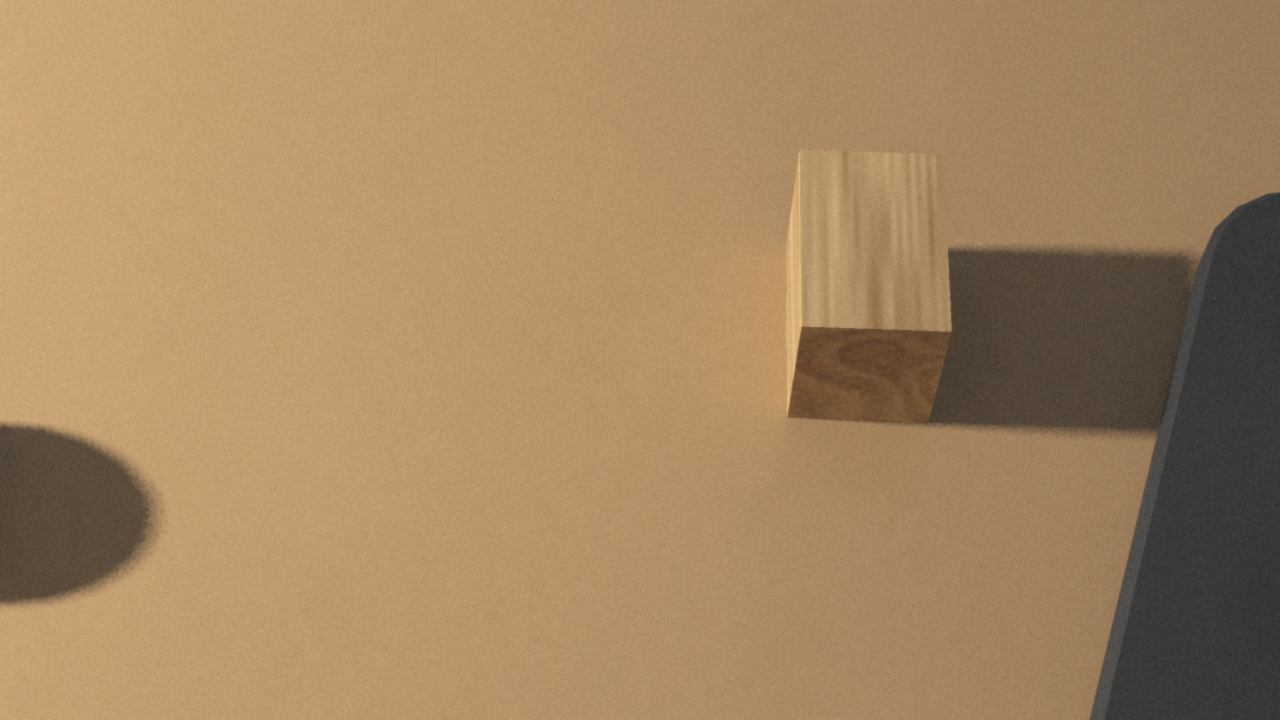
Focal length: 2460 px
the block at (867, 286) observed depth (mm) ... 493
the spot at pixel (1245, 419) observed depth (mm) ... 510
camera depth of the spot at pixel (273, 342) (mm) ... 526
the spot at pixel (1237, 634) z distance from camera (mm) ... 485
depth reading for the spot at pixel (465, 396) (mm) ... 520
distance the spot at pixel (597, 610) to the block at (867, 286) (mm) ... 85
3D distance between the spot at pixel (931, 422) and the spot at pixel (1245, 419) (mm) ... 65
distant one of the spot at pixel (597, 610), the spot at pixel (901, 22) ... spot at pixel (901, 22)
